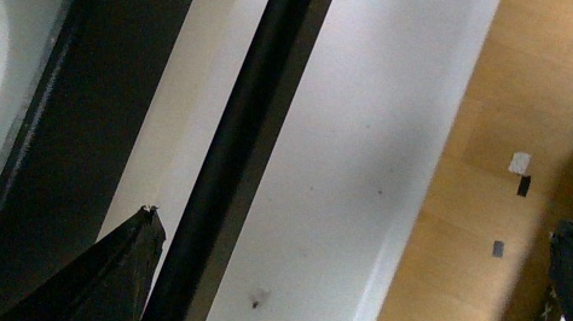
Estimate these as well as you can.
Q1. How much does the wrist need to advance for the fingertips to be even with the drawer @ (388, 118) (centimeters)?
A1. 13.4 cm

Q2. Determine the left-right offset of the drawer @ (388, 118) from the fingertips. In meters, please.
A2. Right by 0.034 m

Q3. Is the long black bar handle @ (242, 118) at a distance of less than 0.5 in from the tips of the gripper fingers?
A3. No

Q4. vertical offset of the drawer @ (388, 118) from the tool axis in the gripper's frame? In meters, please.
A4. Down by 0.056 m

